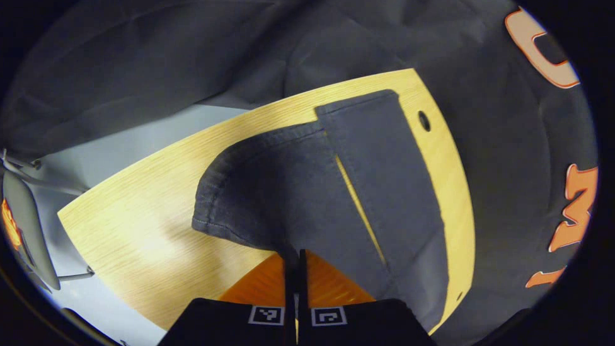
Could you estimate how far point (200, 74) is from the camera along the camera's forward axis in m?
0.523

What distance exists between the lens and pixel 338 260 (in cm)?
23.4

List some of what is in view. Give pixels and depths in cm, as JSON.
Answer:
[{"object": "table", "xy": [143, 232], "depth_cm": 14.1}, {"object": "cuff", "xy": [245, 201], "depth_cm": 19.2}]

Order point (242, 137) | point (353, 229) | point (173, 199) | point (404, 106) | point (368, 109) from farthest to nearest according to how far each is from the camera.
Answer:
1. point (404, 106)
2. point (368, 109)
3. point (353, 229)
4. point (242, 137)
5. point (173, 199)

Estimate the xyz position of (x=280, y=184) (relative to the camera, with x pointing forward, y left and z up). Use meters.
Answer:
(0.215, 0.029, -0.014)

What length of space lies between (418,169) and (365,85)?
0.663ft

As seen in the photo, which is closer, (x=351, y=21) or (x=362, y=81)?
(x=362, y=81)

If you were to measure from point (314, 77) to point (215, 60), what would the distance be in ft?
1.246

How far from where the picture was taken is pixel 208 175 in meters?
0.179

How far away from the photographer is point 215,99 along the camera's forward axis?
800 millimetres

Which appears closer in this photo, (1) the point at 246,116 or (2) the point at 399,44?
(1) the point at 246,116

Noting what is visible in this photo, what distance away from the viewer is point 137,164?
0.148 metres

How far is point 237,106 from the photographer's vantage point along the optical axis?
2.835 feet

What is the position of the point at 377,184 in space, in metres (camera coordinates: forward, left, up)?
(0.283, -0.102, -0.019)

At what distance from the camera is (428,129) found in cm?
39.9

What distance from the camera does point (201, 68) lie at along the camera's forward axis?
1.629 feet

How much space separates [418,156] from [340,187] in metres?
0.209

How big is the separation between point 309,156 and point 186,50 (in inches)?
19.98
